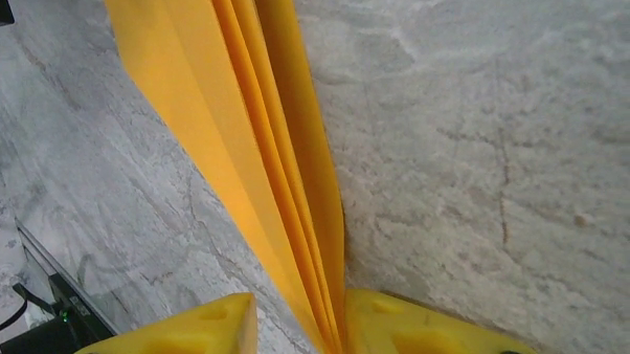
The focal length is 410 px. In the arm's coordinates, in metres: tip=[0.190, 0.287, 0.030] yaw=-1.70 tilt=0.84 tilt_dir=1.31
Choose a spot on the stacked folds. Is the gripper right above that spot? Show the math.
Stacked folds: at (223, 82)
Where the gripper would land: (320, 297)
Gap right in the picture ≈ -0.033 m
Gap up in the picture ≈ 0.048 m
Picture right, in the arm's axes = (cos(yaw), sin(yaw)) = (cos(-1.70), sin(-1.70)) = (-0.129, -0.992)
Picture up, in the arm's axes = (-sin(yaw), cos(yaw)) = (0.992, -0.129)
Move = gap right * picture right + gap up * picture up = -0.033 * (-0.129, -0.992) + 0.048 * (0.992, -0.129) = (0.052, 0.027) m
Target = tip + move = (0.190, 0.287) + (0.052, 0.027) = (0.242, 0.314) m
Distance to move = sqrt(0.052^2 + 0.027^2) = 0.059 m
Lined up (within 0.02 m)? 0.059 >= 0.02, so no
